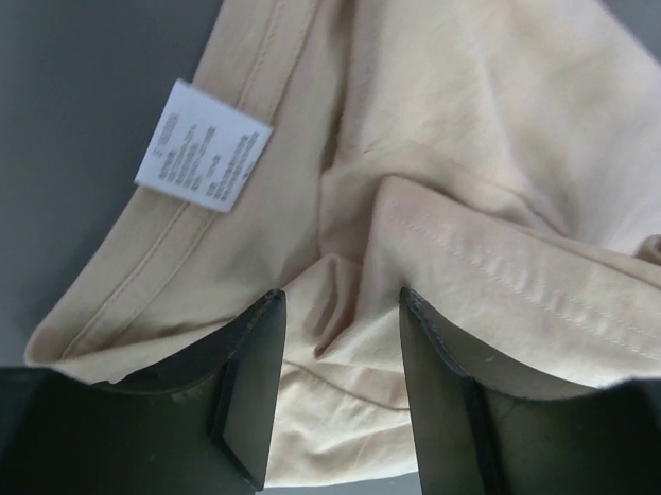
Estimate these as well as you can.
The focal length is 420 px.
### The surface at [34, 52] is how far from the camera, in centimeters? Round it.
10 centimeters or so.

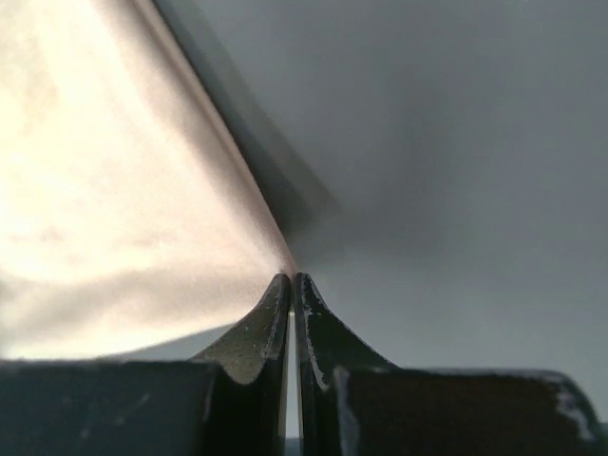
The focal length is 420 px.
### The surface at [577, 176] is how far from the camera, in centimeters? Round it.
12 centimeters or so.

